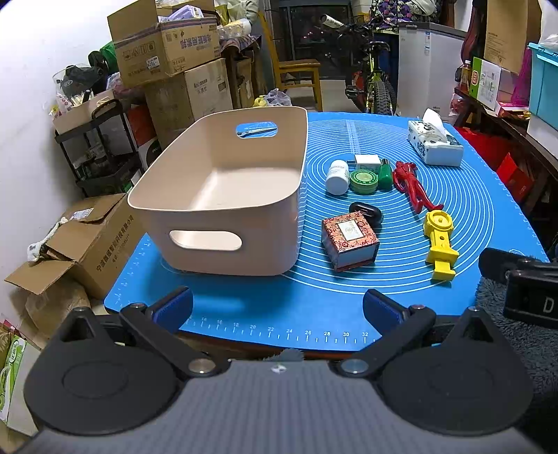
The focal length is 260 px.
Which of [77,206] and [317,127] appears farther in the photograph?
[77,206]

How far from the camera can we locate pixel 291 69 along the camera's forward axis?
1.785 metres

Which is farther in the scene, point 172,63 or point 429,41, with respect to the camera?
point 429,41

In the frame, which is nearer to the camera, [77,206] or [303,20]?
[77,206]

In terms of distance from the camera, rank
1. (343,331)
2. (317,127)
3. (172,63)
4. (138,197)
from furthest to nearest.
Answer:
(172,63) → (317,127) → (138,197) → (343,331)

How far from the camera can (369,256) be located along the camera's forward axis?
0.299 meters

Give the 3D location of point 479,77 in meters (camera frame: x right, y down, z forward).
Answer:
(0.908, -0.699, 0.790)

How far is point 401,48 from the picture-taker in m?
1.479

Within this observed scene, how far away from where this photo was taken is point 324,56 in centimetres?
265.9

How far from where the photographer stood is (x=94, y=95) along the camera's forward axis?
76.8 cm

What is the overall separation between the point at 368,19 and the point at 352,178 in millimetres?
2276

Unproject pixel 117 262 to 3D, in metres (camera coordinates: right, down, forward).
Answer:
(-0.644, 0.133, 0.858)

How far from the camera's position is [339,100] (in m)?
2.206

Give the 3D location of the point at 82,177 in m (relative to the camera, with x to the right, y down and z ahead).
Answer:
(-0.953, -0.241, 0.952)

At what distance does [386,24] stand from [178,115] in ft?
5.688

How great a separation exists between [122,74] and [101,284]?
83.4cm

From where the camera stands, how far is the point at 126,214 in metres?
0.924

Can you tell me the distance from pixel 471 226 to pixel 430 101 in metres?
1.364

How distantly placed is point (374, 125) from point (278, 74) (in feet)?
4.979

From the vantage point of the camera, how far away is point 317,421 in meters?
0.041

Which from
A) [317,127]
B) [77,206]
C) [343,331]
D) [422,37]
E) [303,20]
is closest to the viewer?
[343,331]

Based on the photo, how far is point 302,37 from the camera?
2.492 metres

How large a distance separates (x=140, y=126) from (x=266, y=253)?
109.0 cm
